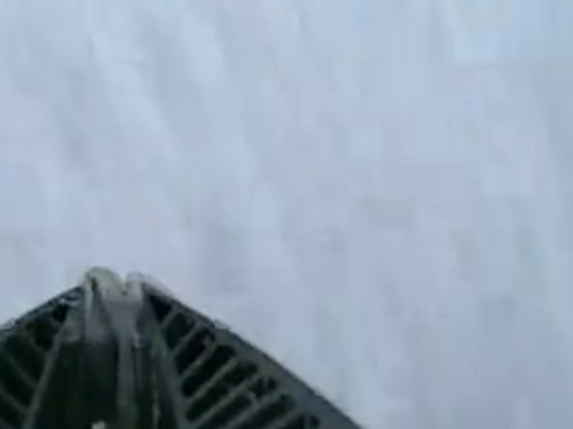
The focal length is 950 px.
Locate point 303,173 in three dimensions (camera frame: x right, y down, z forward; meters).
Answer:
(0.007, -0.016, 0.388)

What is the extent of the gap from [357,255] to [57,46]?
0.513 feet

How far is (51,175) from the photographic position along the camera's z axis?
384mm

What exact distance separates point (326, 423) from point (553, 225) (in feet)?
0.993

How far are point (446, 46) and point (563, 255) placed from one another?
0.317 ft

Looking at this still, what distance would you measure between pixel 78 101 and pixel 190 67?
50 millimetres

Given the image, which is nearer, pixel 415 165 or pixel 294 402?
pixel 294 402

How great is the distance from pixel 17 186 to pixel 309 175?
12.0 centimetres

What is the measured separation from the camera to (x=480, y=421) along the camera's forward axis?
14.26 inches

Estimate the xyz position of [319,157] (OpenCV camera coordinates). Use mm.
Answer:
(13, -23, 390)

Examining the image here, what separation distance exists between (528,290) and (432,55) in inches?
4.08

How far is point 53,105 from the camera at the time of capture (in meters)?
0.394

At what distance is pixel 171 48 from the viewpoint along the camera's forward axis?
1.322 ft

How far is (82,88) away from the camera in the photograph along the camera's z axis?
396 millimetres

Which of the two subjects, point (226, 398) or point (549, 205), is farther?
point (549, 205)

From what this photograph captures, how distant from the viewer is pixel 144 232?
37.8 centimetres

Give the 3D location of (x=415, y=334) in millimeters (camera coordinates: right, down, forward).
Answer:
(48, 45, 370)

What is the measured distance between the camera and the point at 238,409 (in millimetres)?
104

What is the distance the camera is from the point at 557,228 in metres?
0.385

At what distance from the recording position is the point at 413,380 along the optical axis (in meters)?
0.365
